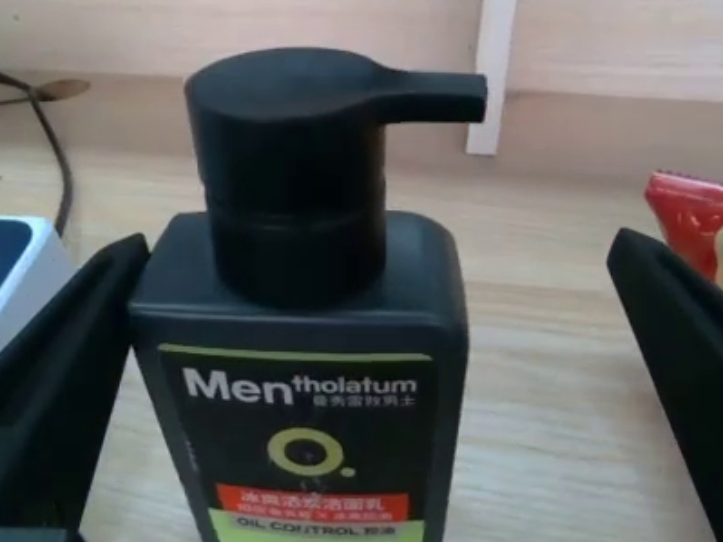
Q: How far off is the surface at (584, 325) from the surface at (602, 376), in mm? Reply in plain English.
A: The segment joining the surface at (602, 376) and the surface at (584, 325) has a length of 26 mm.
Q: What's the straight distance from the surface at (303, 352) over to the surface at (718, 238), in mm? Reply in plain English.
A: The distance of the surface at (303, 352) from the surface at (718, 238) is about 139 mm.
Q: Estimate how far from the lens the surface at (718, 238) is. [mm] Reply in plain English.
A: The depth of the surface at (718, 238) is 176 mm.
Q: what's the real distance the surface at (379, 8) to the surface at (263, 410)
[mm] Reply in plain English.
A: The direct distance between the surface at (379, 8) and the surface at (263, 410) works out to 324 mm.
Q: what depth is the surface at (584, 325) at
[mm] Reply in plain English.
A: The surface at (584, 325) appears at a camera distance of 231 mm.
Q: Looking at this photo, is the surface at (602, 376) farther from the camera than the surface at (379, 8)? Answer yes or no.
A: no
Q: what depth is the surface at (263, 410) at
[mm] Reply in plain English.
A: The z-distance from the camera to the surface at (263, 410) is 109 mm.
